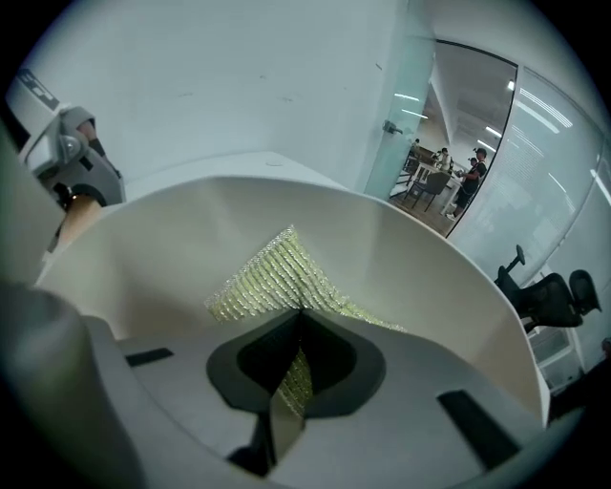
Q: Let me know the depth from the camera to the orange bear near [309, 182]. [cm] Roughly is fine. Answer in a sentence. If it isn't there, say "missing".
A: missing
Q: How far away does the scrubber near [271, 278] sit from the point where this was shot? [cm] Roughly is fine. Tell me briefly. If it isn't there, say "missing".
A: About 10 cm.
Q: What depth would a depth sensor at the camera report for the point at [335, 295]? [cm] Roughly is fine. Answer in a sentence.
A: It's 10 cm away.
